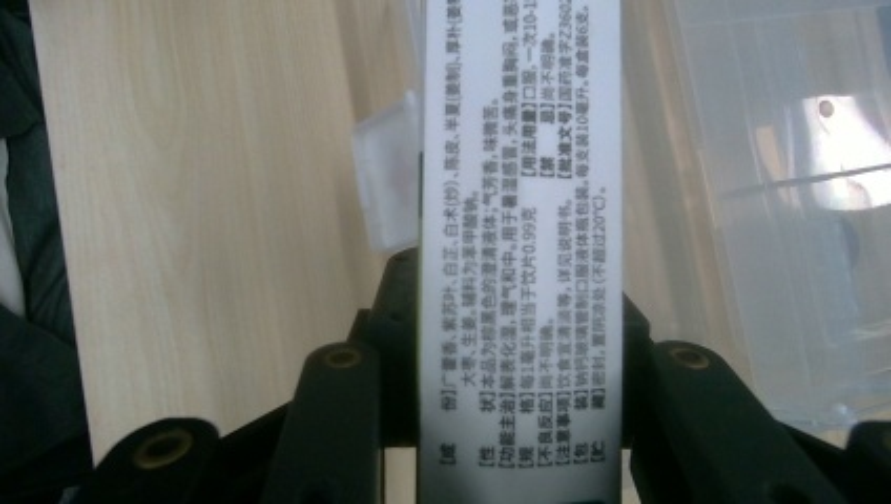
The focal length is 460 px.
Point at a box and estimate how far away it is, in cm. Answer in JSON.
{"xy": [520, 211], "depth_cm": 6.8}
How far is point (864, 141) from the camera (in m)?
0.349
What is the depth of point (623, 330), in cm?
7.5
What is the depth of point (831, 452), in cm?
6.3
